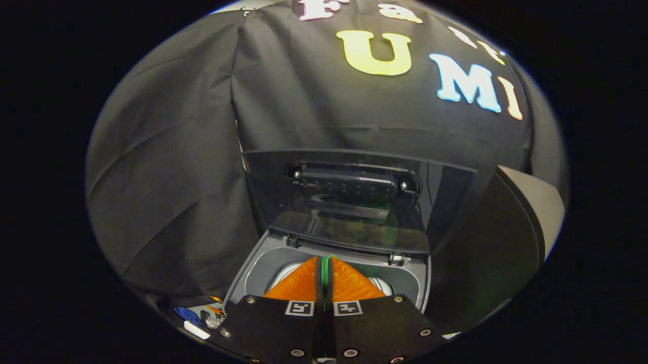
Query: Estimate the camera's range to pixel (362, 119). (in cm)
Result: roughly 59.4 cm
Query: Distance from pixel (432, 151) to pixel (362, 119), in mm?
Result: roughly 339 mm
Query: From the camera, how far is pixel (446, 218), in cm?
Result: roughly 20.5 cm
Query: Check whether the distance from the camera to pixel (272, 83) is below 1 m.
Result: yes
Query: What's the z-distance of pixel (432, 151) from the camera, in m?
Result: roughly 0.599 m
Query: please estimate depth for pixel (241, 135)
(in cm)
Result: roughly 59.1 cm
